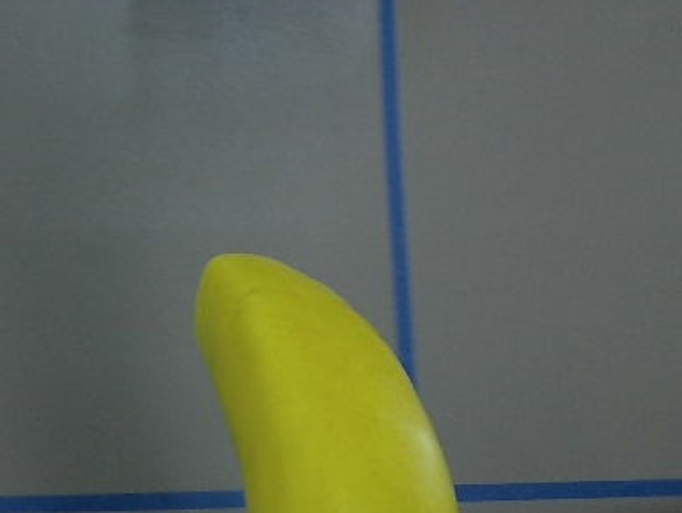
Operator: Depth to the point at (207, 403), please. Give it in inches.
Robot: About 19.2in from the camera.
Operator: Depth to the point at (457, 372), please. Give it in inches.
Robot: About 20.1in from the camera.
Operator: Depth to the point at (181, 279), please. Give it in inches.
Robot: About 19.5in from the camera.
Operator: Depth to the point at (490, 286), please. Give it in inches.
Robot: About 20.5in from the camera.
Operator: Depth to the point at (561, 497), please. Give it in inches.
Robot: About 20.1in from the camera.
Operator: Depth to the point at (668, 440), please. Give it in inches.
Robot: About 20.7in from the camera.
